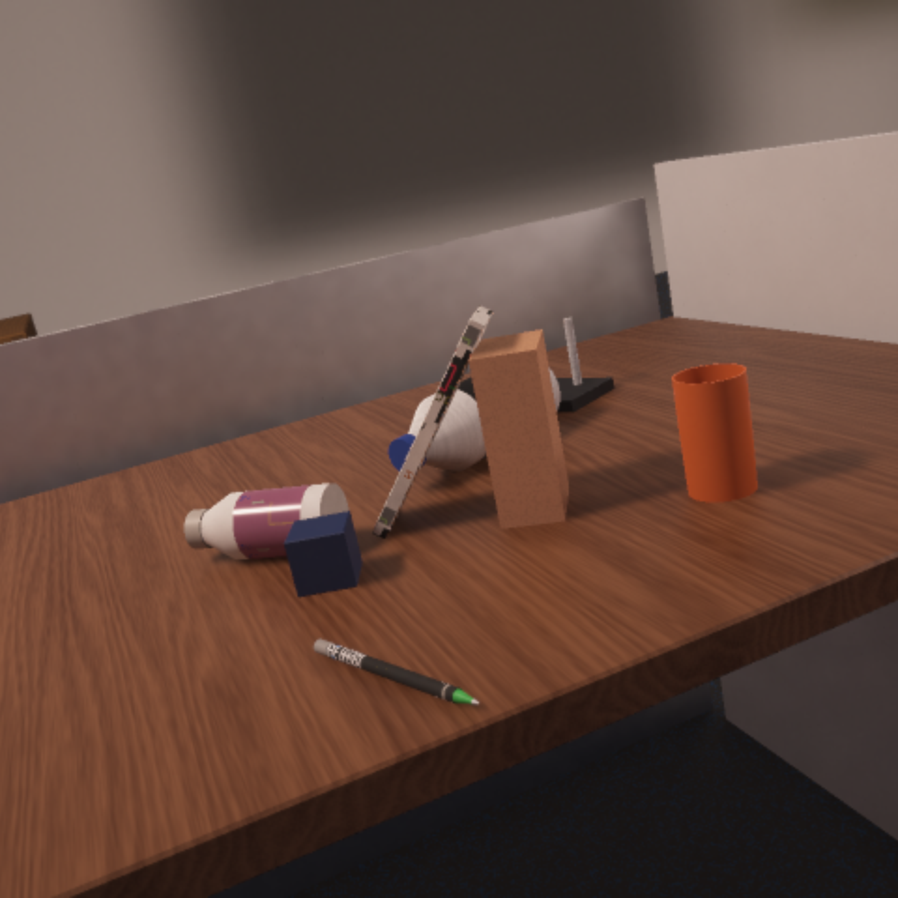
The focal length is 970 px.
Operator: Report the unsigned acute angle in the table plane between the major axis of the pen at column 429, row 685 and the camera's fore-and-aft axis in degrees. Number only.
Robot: 42
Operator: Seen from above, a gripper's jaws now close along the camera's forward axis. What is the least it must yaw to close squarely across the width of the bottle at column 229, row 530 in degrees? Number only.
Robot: 16
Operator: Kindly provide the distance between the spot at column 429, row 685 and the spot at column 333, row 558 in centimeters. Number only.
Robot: 17
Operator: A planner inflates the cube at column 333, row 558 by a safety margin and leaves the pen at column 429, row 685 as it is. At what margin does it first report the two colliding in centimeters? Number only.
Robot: 8
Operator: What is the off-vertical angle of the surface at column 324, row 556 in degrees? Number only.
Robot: 0
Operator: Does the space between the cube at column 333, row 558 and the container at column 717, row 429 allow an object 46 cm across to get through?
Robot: no
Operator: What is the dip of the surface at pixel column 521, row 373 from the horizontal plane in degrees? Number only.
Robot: 90
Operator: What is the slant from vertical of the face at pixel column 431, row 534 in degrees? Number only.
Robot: 90
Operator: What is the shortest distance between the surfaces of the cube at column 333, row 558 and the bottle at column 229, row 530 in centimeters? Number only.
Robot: 1
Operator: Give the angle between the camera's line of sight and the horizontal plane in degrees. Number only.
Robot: 16
